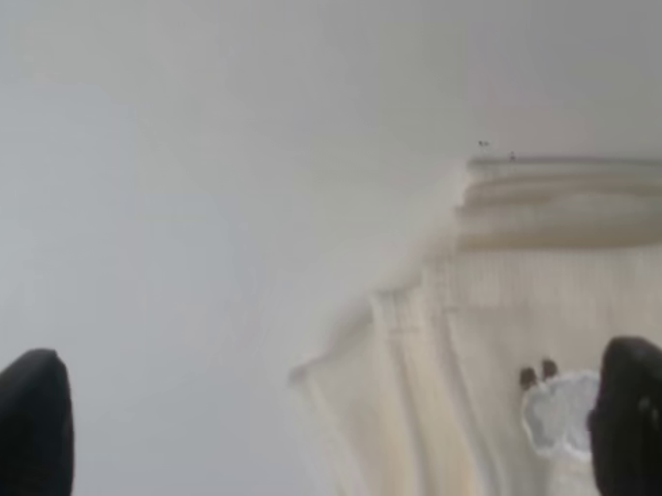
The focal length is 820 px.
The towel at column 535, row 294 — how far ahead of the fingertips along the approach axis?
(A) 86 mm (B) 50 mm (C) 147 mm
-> (A) 86 mm
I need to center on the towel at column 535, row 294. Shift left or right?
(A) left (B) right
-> (B) right
